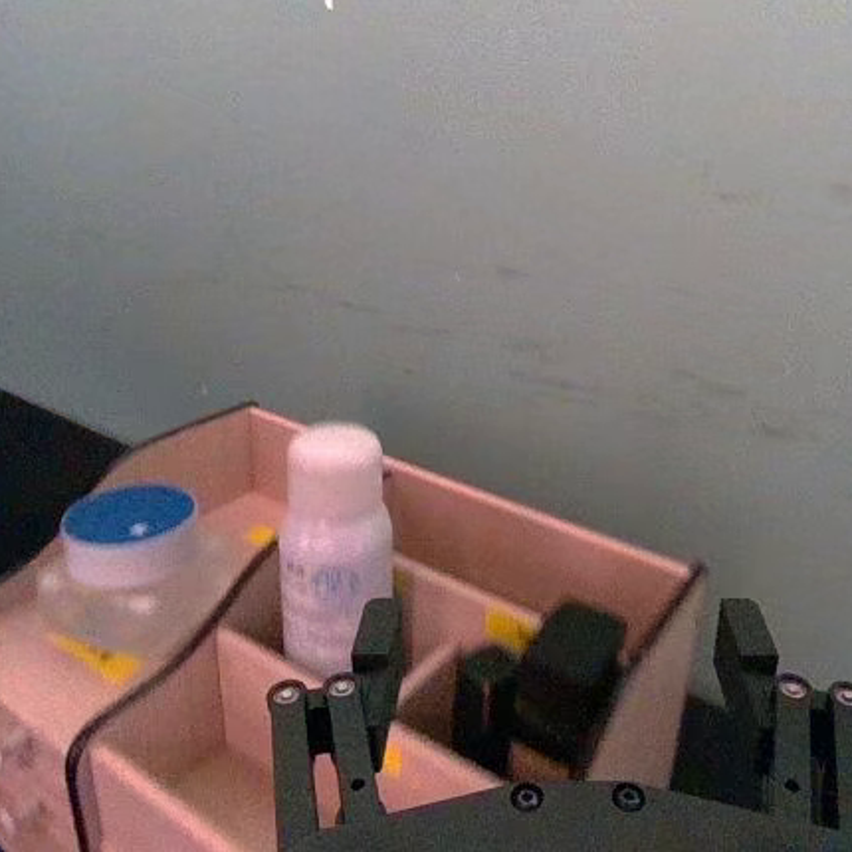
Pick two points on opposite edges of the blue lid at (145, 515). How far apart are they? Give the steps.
Physical size ≈ 5.3 cm
Edges: (64, 515), (193, 515)
Size in the image = 193 - 64 = 129 px
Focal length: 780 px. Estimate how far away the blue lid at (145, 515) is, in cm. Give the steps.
Depth = focal length * physical size / size in the image = 780 * 5.3 / 129 = 32.0 cm
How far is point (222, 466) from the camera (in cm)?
44.2
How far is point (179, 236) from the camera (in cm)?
57.9
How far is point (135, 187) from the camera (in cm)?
58.8
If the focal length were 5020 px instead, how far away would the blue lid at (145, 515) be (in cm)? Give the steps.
Depth = focal length * physical size / size in the image = 5020 * 5.3 / 129 = 206.2 cm
